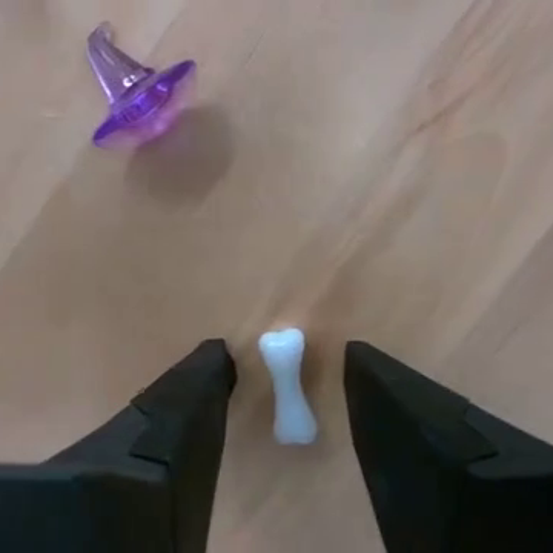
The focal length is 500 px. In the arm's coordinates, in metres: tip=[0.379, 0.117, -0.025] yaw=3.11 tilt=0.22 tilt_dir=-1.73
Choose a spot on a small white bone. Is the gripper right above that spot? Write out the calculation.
Small white bone: at (286, 383)
Spot straight below the gripper: (291, 367)
Gap right in the picture ≈ -0.003 m
Gap up in the picture ≈ 0.003 m
Picture right, in the arm's axes = (cos(yaw), sin(yaw)) = (cos(3.11), sin(3.11)) = (-1.000, 0.032)
Picture up, in the arm's axes = (-sin(yaw), cos(yaw)) = (-0.032, -1.000)
Move = gap right * picture right + gap up * picture up = -0.003 * (-1.000, 0.032) + 0.003 * (-0.032, -1.000) = (0.003, -0.003) m
Goal = tip + move = (0.379, 0.117) + (0.003, -0.003) = (0.382, 0.114) m
Length of the move = sqrt(0.003^2 + (-0.003)^2) = 0.004 m
Lined up (within 0.02 m)? 0.004 < 0.02, so yes
